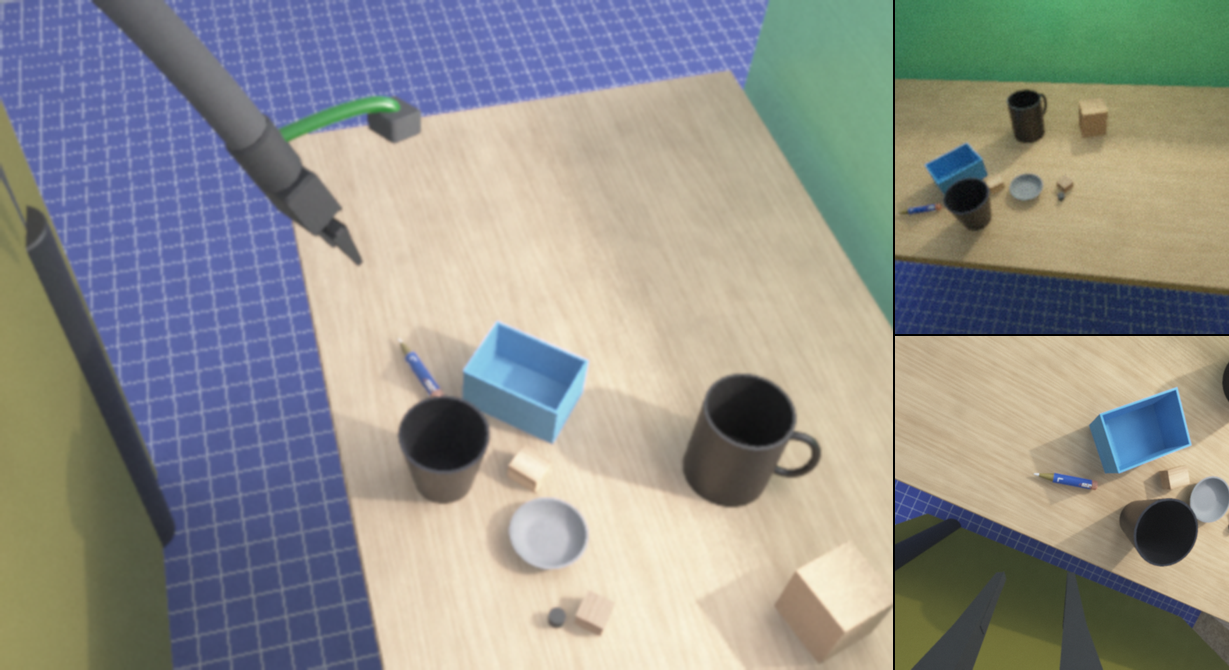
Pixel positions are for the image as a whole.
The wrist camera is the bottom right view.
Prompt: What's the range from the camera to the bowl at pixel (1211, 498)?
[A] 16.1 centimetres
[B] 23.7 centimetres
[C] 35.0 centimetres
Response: [C] 35.0 centimetres

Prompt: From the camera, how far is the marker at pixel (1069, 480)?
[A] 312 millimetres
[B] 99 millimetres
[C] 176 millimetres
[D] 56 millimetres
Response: [A] 312 millimetres

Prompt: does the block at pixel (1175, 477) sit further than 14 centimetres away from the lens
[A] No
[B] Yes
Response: [B] Yes

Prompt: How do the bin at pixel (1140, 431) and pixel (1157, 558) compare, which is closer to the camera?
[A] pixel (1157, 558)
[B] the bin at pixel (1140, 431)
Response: [A] pixel (1157, 558)

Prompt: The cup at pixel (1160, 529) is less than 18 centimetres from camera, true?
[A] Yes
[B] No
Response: [B] No

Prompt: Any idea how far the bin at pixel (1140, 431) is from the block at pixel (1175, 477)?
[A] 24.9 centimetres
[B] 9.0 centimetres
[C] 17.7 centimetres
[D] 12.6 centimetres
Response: [B] 9.0 centimetres

